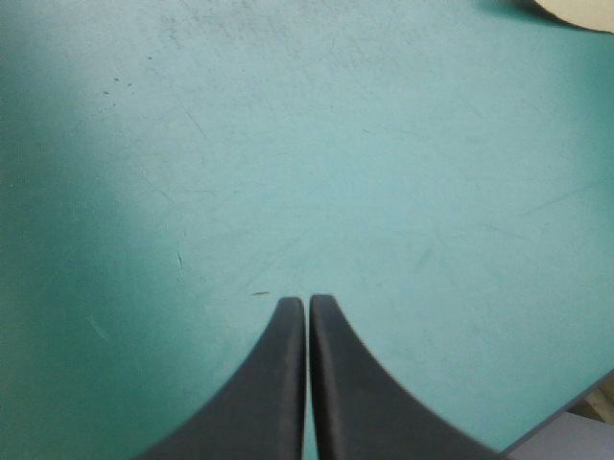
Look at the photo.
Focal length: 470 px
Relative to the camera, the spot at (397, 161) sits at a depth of 0.329 m.
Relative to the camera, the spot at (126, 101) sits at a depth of 0.337 m.
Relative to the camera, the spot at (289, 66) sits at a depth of 0.364 m.
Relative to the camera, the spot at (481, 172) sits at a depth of 0.328 m.
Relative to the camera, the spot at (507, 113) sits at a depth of 0.356 m.
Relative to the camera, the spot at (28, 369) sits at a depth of 0.249 m.
